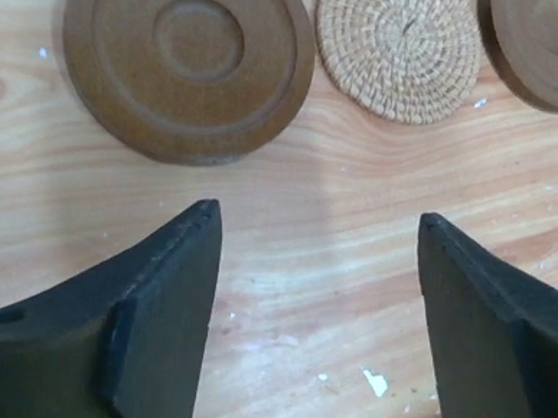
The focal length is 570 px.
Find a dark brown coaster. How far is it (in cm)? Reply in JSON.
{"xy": [191, 41], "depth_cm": 24.8}
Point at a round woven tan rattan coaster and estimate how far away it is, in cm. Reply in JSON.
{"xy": [400, 38], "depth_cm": 29.5}
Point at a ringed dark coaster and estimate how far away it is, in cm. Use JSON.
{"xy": [552, 36], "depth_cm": 34.0}
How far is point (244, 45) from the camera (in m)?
0.256
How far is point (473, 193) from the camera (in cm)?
30.5
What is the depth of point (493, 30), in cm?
31.7
